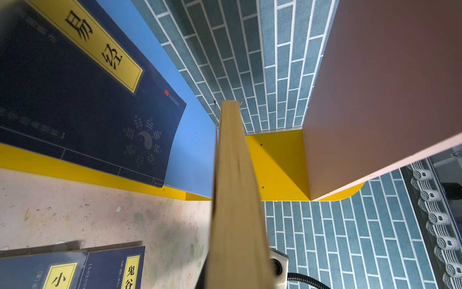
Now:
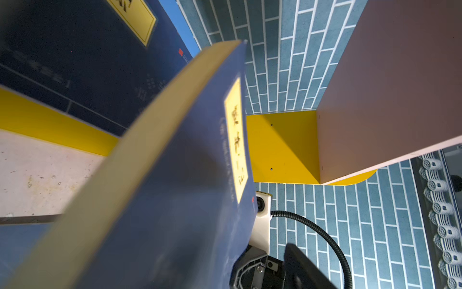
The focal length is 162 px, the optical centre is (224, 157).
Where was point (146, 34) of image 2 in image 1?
[134, 83]
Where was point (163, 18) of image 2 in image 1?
[149, 68]
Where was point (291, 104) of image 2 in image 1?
[281, 122]
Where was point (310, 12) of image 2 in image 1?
[288, 45]
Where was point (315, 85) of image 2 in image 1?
[302, 105]
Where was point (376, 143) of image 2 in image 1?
[346, 163]
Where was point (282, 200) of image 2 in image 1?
[279, 217]
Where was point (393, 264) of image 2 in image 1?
[396, 280]
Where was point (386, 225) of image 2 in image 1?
[385, 239]
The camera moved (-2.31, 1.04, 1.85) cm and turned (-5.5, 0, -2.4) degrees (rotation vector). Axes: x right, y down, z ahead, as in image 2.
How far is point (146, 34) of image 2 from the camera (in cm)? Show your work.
Same point in image 1: (134, 83)
Lens distortion: small, but non-square pixels can throw off triangulation
Estimated depth ≈ 15.4 cm
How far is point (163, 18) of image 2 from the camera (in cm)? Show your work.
Same point in image 1: (149, 68)
Lens distortion: small, but non-square pixels can throw off triangulation
Estimated depth ≈ 17.1 cm
